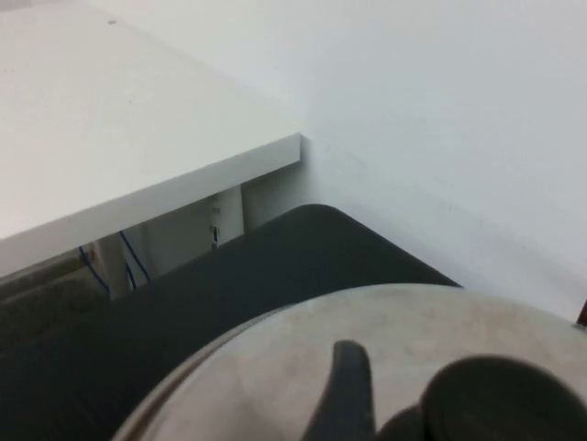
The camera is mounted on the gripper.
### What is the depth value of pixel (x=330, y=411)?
8.9 centimeters.

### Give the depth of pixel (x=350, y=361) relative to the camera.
10.6 centimeters.

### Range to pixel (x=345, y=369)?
10.1 centimeters.

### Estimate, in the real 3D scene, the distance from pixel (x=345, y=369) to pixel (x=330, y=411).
1.3 centimeters.

